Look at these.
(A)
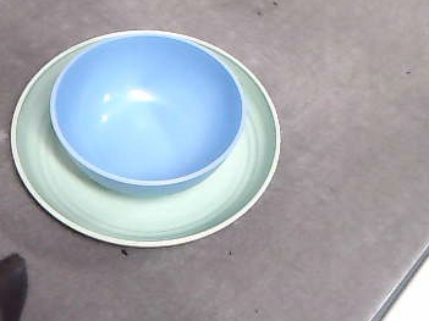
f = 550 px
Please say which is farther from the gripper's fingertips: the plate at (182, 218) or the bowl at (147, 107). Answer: The bowl
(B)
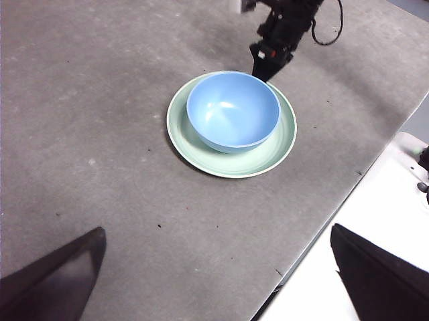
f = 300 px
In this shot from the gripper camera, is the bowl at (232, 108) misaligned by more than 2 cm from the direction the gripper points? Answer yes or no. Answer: Yes
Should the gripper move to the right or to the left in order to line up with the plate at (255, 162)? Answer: Right
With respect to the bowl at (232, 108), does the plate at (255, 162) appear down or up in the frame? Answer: Down
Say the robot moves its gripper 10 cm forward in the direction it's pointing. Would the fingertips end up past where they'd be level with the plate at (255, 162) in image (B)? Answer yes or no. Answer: No
